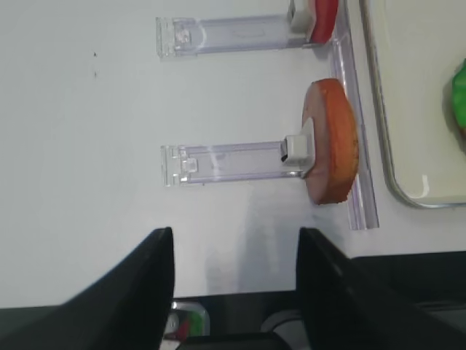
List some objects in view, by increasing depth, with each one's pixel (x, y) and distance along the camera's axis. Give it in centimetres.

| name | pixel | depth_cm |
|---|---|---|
| orange round disc | [331, 179] | 23.7 |
| white plastic block | [296, 150] | 28.2 |
| red round object | [326, 11] | 28.6 |
| green object | [196, 322] | 29.8 |
| clear plastic rail | [180, 165] | 32.4 |
| white tray | [416, 47] | 34.8 |
| clear plastic rail | [175, 37] | 35.1 |

